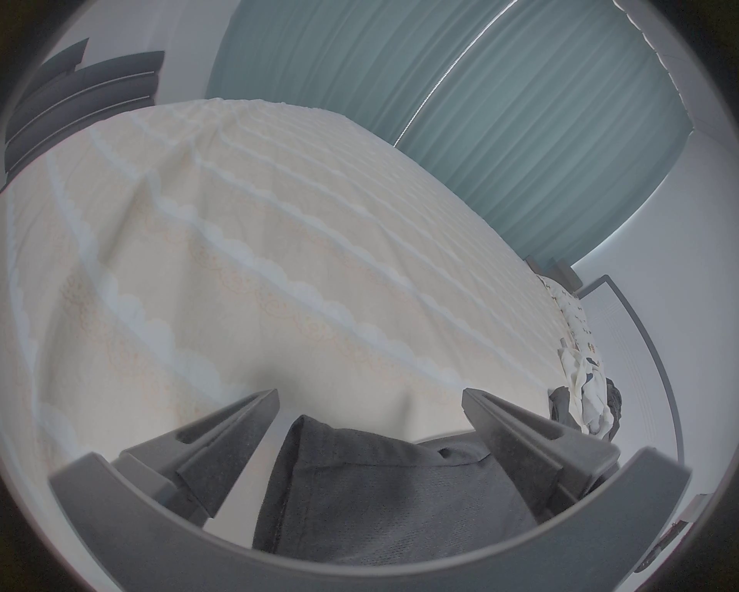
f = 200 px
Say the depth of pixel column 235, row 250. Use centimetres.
Its depth is about 12.4 centimetres.
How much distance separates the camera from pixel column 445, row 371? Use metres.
That's 0.166 metres.
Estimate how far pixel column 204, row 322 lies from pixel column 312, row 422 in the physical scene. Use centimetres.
About 7.9 centimetres, straight-line.
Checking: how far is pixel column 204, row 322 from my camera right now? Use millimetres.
Approximately 90 millimetres.
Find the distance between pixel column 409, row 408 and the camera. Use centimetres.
Depth: 12.7 centimetres.
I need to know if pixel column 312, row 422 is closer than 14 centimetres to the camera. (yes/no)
yes
